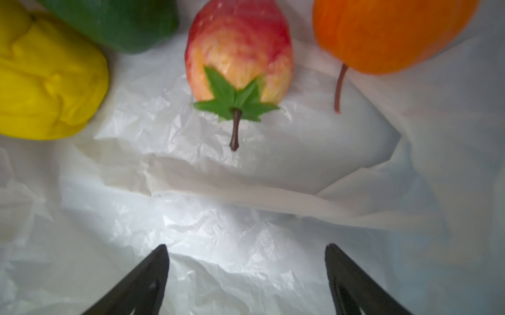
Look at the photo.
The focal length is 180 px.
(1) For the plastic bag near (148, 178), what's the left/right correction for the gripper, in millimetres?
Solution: Something like 82 millimetres left.
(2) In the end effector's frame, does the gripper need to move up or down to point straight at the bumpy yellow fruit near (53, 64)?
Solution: Move the gripper up.
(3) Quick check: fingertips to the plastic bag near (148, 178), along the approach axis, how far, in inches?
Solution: 2.3 inches from the fingertips.
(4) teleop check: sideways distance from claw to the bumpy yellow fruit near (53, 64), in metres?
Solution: Probably 0.119 metres left.
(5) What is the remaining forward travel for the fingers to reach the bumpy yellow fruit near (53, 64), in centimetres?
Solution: 5.5 centimetres along the approach axis.
